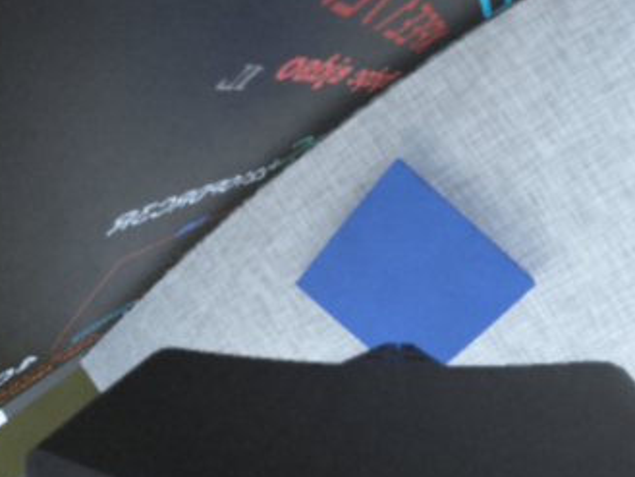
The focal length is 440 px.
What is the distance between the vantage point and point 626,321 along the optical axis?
0.18 m

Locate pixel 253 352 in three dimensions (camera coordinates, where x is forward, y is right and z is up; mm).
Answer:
(276, -43, -72)

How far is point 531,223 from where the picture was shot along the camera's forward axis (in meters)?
0.18

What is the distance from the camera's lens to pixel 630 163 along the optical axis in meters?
0.16

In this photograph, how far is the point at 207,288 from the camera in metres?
0.28

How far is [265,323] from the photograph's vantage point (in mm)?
264

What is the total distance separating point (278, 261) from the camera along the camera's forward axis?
9.68 inches

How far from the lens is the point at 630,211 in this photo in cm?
16.2

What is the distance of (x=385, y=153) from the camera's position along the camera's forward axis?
203 millimetres

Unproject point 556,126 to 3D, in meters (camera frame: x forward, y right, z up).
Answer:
(0.166, 0.102, 0.049)

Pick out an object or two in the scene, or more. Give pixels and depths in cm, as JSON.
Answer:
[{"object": "tile", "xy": [414, 271], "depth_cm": 20.6}]
